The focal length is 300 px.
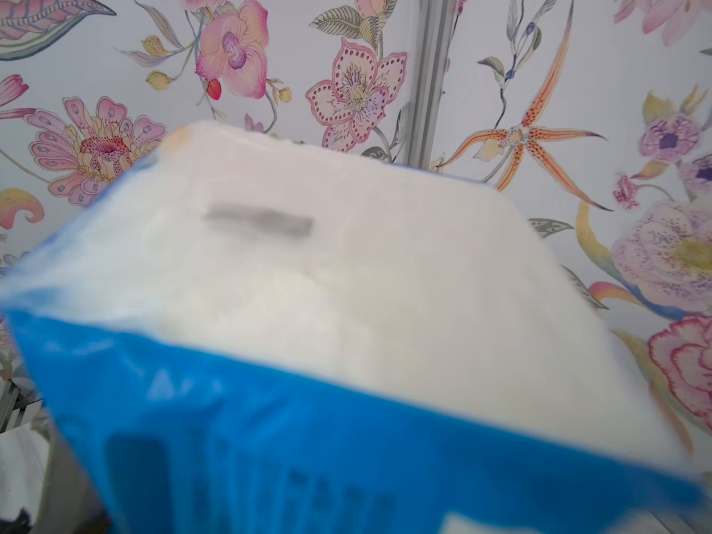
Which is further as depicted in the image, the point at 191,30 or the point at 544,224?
the point at 544,224

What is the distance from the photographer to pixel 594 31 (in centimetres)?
31.4

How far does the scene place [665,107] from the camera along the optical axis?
293mm

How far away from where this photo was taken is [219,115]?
0.365m

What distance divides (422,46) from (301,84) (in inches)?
7.47

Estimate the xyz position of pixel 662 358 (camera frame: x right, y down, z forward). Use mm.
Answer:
(313, 87, 358)

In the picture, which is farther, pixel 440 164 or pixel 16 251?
pixel 440 164

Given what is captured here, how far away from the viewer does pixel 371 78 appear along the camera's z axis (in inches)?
17.12

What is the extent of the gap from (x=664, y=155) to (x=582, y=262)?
0.406 ft

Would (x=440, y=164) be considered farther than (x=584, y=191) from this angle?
Yes

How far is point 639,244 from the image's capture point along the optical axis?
1.122ft

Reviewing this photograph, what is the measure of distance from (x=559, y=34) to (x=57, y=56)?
0.526 metres

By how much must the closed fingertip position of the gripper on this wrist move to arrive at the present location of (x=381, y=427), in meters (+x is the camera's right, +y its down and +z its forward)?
(0.018, -0.012, -0.022)

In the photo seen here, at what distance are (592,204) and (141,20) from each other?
1.720 feet

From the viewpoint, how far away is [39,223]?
32.7 centimetres

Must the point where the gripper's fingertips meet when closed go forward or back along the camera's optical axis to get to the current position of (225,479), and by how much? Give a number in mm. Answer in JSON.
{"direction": "back", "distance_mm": 32}

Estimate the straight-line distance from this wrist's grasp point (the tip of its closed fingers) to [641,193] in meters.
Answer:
0.385

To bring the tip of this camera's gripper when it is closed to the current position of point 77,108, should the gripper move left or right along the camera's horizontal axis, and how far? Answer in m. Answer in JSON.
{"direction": "left", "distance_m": 0.302}

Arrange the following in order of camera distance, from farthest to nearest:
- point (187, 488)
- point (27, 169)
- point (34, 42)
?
point (27, 169) → point (34, 42) → point (187, 488)

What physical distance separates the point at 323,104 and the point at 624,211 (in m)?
0.368

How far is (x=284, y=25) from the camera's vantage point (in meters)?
0.347

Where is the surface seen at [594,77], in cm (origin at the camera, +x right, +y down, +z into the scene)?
(23.4, -17.7, 32.5)

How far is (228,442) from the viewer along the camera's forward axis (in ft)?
0.216

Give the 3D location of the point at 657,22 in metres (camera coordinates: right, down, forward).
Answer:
(0.251, -0.193, 0.280)

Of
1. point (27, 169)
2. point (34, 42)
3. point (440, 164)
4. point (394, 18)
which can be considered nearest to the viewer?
point (34, 42)

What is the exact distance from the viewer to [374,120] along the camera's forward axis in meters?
0.472

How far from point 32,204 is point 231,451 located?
0.457m
